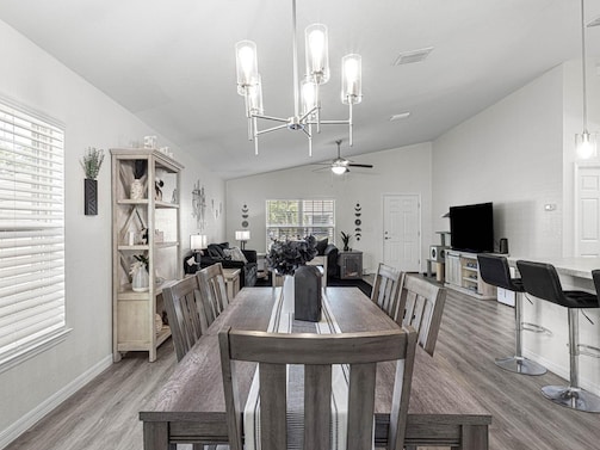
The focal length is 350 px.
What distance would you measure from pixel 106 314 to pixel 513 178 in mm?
5966

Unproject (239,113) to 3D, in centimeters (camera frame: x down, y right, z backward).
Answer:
(-131, -72, -415)

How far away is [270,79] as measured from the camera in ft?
10.8

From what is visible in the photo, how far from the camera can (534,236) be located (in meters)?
5.26

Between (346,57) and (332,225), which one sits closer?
(346,57)

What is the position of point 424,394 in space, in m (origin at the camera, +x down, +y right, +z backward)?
(0.53, 0.38, -1.12)

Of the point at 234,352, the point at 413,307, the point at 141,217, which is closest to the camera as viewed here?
the point at 234,352

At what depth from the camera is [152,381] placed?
2.84 metres

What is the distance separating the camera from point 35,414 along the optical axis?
220 cm

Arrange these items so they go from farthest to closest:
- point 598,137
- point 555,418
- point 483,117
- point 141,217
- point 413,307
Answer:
point 483,117
point 598,137
point 141,217
point 555,418
point 413,307

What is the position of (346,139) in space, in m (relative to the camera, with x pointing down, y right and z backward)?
(-1.72, 0.92, -7.15)

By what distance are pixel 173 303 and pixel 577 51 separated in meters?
5.41

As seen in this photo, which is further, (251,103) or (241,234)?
(241,234)

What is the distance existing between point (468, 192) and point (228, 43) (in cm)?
616

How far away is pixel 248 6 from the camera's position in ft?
7.20

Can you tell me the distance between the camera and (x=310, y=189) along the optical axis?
9.36 m

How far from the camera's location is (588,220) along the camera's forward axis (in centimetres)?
475

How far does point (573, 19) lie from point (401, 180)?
5797 millimetres

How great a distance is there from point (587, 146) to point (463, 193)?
14.5 ft

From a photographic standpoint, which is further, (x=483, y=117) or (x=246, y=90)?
(x=483, y=117)

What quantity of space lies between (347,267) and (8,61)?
7303 mm

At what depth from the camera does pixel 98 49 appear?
234 cm

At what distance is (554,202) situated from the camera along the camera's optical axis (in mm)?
4876
